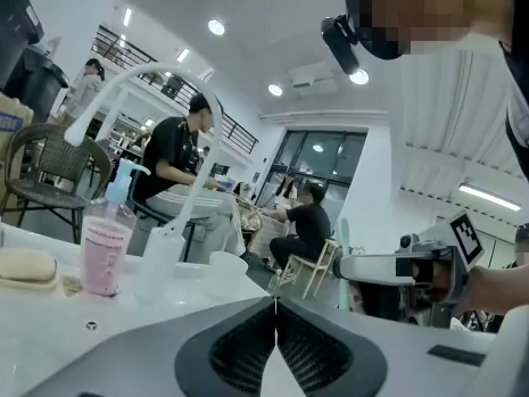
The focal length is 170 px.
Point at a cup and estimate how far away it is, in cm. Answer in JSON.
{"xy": [226, 269], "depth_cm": 31.6}
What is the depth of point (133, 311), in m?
0.191
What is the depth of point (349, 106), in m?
4.741
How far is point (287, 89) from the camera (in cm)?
519.0
